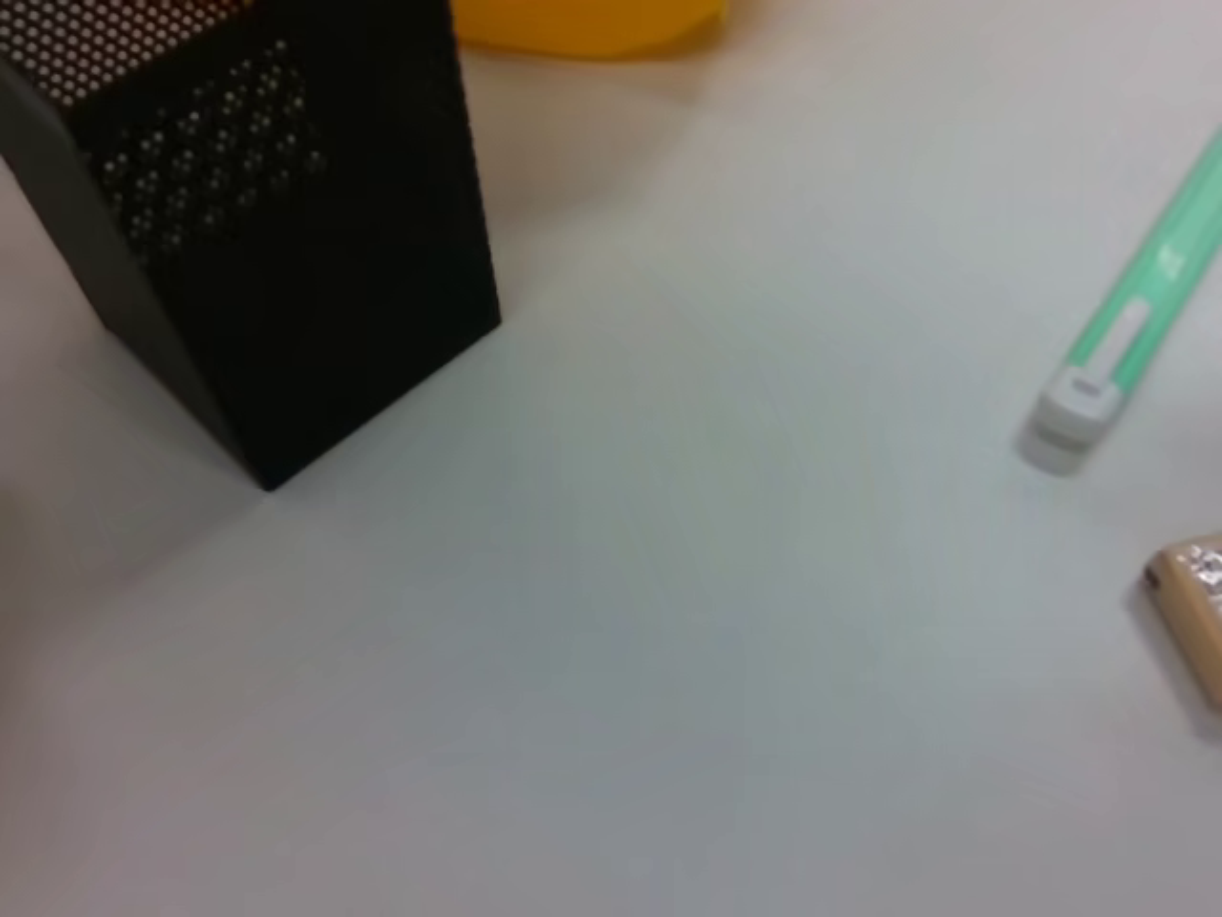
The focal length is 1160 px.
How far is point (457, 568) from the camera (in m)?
0.249
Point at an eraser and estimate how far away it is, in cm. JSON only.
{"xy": [1196, 595], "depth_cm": 22.7}
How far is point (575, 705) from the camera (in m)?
0.231
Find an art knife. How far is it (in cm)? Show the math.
Position in the image: (1138, 314)
Edges: (1122, 274), (1179, 312)
Span in the image = √((1179 − 1122)² + (312 − 274)²) = 69 px
Physical span ≈ 1.5 cm
Depth = focal length × physical span ÷ span in the image = 1160 × 1.5 ÷ 69 = 25.2 cm
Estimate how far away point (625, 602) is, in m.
0.243
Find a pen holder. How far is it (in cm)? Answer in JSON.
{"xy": [285, 230], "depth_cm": 21.3}
